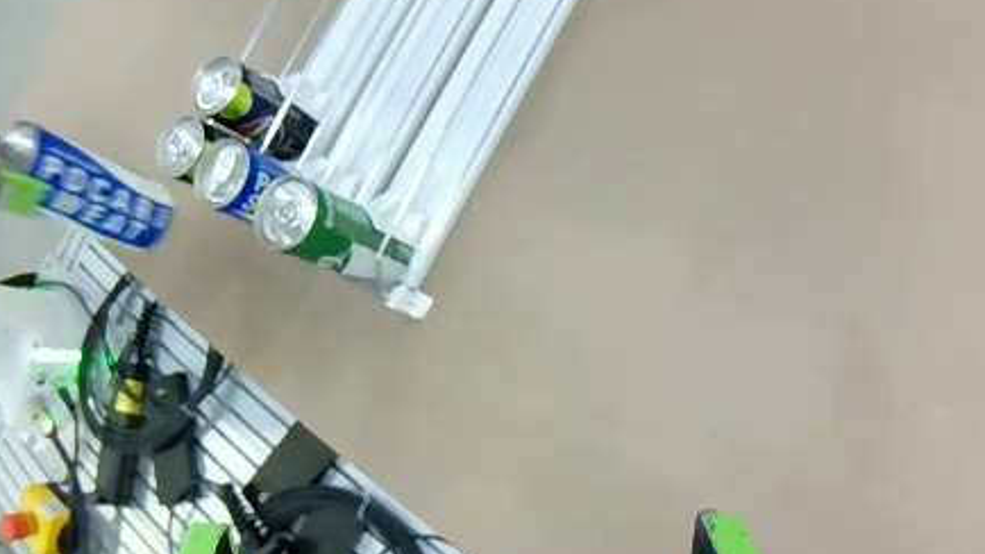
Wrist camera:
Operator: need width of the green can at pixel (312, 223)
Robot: Approximately 4.7 cm
